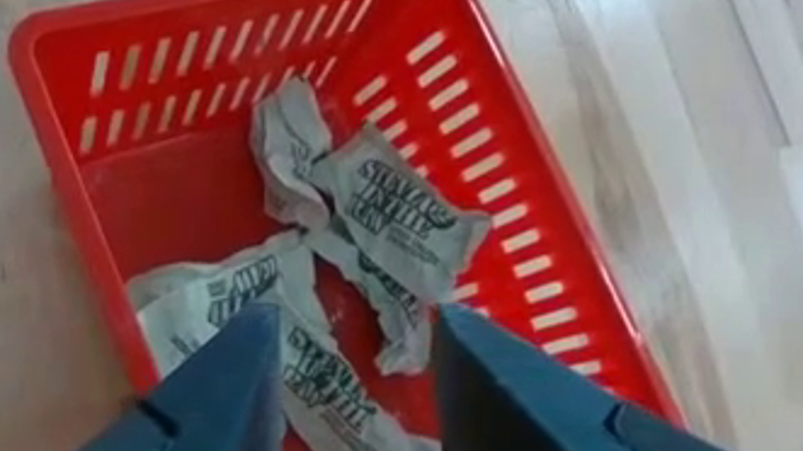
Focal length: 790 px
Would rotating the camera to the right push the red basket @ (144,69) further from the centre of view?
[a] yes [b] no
[a]
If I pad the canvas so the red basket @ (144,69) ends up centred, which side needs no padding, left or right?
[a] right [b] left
[a]
